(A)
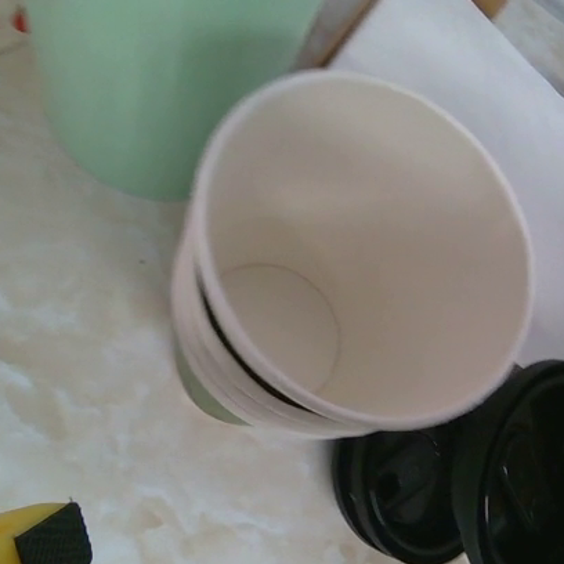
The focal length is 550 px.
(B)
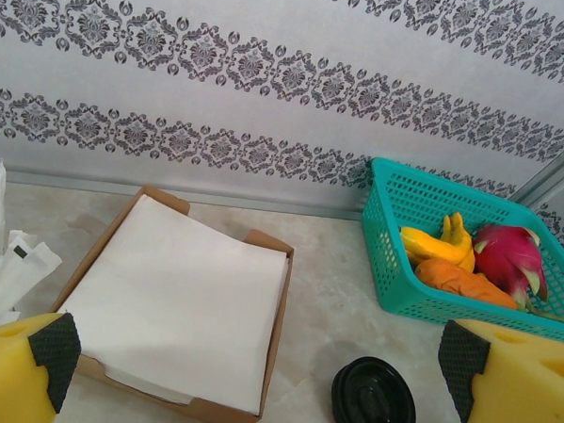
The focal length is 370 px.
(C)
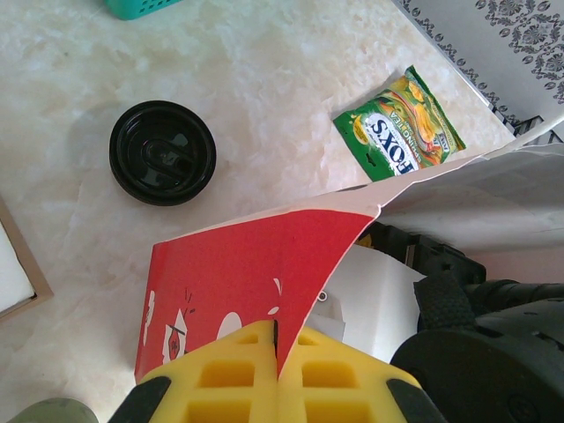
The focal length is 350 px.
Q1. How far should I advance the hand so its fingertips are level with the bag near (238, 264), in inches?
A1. 1.2 inches

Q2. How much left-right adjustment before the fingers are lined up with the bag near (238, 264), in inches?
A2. left 0.6 inches

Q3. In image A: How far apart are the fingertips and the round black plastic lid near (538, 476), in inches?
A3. 5.9 inches

